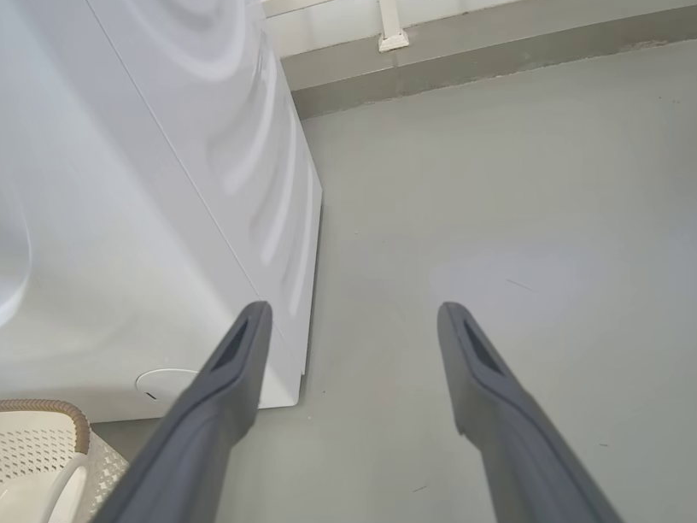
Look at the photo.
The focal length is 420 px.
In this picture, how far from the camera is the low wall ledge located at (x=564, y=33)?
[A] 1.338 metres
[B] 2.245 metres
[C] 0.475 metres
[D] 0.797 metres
[D]

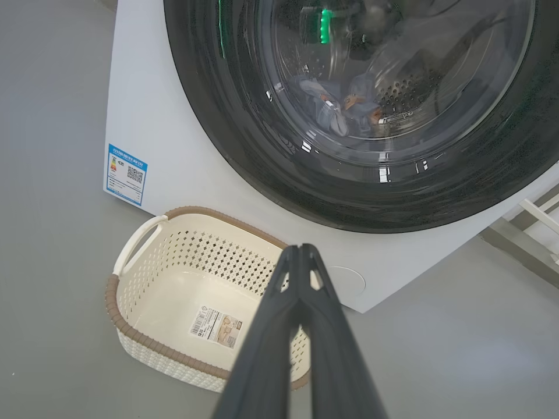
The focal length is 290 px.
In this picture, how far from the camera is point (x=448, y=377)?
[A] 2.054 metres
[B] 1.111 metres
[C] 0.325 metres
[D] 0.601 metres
[D]

